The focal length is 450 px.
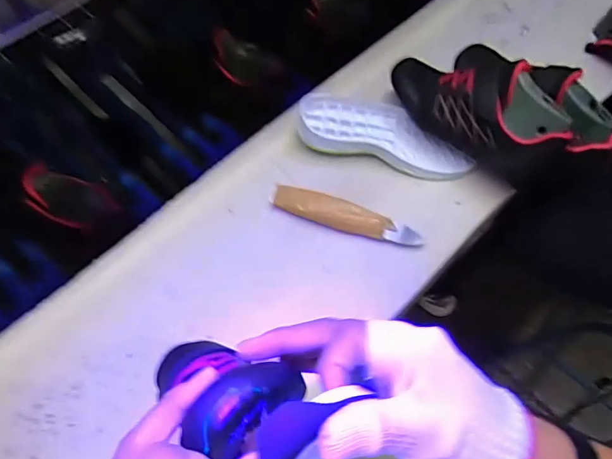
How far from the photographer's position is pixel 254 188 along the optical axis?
524mm

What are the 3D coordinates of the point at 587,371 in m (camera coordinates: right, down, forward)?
(0.671, 0.339, 1.025)

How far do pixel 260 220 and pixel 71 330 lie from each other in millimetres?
216

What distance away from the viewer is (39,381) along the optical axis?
0.418 metres

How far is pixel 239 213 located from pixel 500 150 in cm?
28.7

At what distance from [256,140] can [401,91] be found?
17.7 cm

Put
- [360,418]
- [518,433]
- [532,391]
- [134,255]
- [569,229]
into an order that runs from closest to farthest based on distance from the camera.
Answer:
[360,418] < [518,433] < [134,255] < [569,229] < [532,391]

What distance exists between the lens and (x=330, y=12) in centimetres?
64.2

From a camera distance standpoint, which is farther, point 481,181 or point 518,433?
point 481,181

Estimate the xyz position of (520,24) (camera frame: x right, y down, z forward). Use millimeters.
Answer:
(303, -285, 662)

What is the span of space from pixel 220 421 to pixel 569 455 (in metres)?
0.205

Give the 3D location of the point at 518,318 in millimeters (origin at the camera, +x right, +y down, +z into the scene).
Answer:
(551, 232, 1136)

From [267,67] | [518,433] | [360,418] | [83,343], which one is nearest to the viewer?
[360,418]

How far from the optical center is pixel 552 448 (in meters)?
0.254

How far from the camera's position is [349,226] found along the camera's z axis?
0.480m

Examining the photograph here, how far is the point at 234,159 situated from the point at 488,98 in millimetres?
285

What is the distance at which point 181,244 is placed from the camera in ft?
1.616

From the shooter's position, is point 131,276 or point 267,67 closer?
point 131,276

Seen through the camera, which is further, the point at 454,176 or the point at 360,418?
the point at 454,176

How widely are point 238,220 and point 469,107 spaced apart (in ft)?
0.900

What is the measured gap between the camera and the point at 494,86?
478mm

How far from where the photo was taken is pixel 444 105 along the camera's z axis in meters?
0.505

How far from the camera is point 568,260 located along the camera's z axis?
3.202 feet
